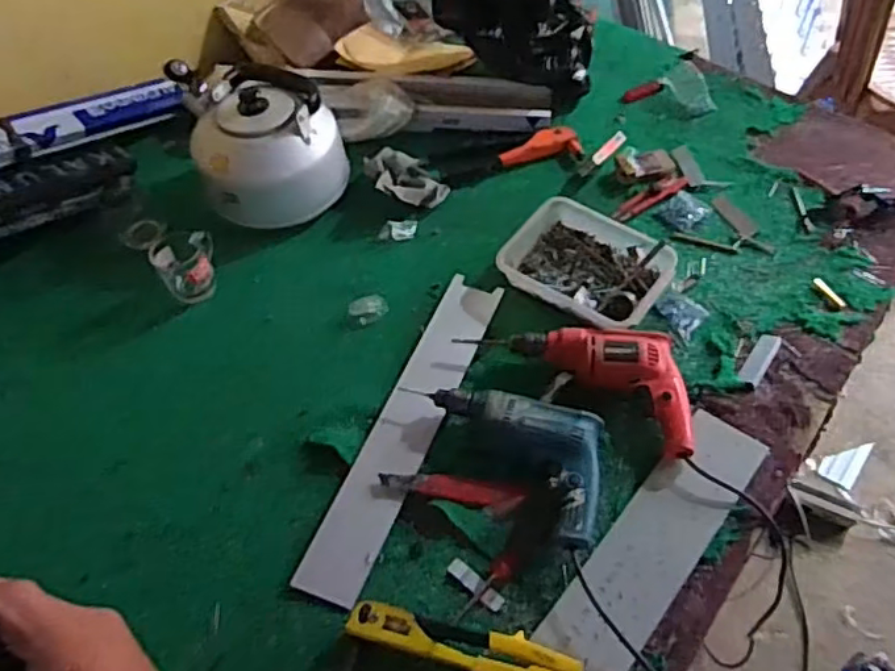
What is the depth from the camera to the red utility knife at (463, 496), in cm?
87.6
